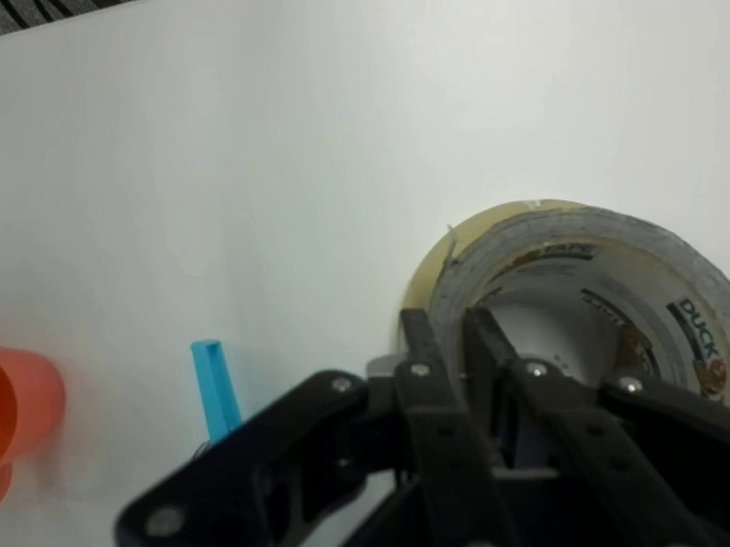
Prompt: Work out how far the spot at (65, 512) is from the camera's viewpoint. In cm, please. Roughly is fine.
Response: 26

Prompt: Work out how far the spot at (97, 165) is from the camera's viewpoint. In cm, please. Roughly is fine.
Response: 26

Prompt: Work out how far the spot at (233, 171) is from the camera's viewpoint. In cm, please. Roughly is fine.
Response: 26

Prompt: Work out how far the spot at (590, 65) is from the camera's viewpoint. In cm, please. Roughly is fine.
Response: 25

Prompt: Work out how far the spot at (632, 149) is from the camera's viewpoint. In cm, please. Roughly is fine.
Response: 25

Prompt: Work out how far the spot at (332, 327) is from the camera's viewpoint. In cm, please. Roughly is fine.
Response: 25

